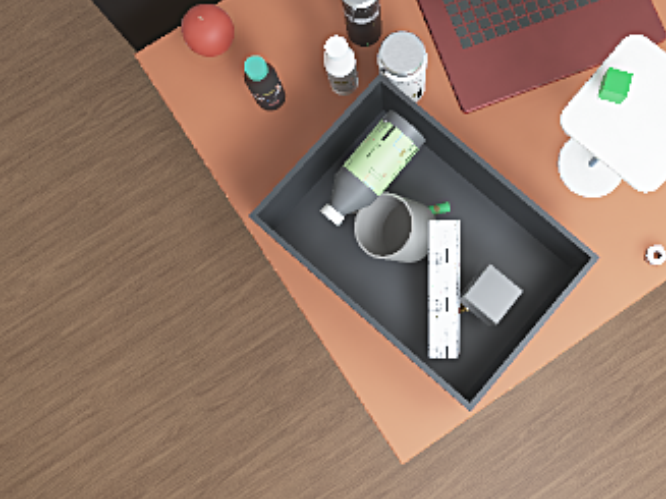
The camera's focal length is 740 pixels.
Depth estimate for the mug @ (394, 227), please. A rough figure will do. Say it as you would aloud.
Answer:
one hundred seven centimetres
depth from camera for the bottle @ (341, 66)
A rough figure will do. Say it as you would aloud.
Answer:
one hundred two centimetres
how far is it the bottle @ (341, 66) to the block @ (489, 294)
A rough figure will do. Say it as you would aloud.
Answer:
thirty-seven centimetres
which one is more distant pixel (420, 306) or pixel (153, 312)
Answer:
pixel (153, 312)
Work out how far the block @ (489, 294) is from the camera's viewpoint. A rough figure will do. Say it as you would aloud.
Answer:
ninety-seven centimetres
